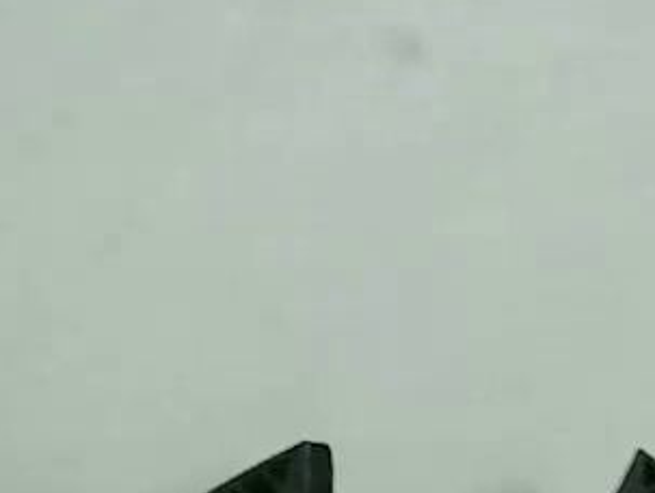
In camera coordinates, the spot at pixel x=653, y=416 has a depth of 14.3 cm.
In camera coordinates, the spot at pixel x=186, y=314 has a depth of 16.3 cm.
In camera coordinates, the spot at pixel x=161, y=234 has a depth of 16.8 cm.
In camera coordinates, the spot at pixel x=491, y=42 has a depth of 16.4 cm.
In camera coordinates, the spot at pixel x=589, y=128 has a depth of 15.7 cm.
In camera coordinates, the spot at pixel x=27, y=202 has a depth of 17.5 cm.
